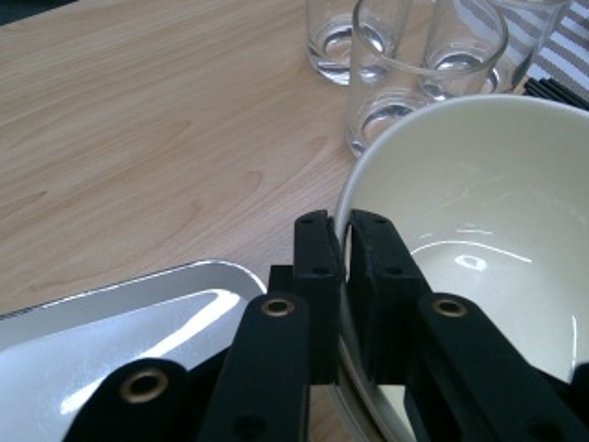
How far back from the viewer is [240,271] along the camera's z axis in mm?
191

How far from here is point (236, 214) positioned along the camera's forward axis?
23.4 centimetres

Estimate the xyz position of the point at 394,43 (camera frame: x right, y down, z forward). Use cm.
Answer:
(6.8, -12.0, 26.9)

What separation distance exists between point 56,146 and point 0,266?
0.084m

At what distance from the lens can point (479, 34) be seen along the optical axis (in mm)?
207

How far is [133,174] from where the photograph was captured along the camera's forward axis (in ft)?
0.818

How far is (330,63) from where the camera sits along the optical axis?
28.5cm

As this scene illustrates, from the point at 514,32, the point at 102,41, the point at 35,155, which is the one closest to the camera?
the point at 514,32

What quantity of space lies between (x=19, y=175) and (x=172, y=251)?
0.116 m

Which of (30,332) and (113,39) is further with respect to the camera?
(113,39)

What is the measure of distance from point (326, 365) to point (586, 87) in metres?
0.316

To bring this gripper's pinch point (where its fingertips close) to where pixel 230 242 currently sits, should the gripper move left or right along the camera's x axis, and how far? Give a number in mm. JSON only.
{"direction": "left", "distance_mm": 47}

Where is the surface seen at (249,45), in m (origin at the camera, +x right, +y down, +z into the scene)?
(-0.035, -0.136, 0.309)

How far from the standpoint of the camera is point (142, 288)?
0.626 ft

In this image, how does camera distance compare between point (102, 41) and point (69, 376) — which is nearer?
point (69, 376)

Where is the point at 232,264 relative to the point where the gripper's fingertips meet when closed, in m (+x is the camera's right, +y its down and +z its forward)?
(-0.041, 0.013, 0.078)

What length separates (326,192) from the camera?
241 mm

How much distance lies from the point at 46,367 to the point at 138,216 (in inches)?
3.49

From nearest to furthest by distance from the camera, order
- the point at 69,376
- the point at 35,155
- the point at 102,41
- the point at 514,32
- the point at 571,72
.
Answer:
the point at 69,376, the point at 514,32, the point at 35,155, the point at 571,72, the point at 102,41

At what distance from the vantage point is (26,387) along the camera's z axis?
0.183 m

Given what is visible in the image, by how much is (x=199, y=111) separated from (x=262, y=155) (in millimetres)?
59

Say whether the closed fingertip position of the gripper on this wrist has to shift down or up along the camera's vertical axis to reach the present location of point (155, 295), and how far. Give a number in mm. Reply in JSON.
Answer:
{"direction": "down", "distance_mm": 29}

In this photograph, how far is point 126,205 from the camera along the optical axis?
23.8cm

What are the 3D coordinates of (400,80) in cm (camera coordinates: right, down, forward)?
(4.8, -6.4, 18.0)

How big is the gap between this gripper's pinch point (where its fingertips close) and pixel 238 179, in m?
0.145

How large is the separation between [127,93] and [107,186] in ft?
0.265

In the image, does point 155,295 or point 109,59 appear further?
point 109,59
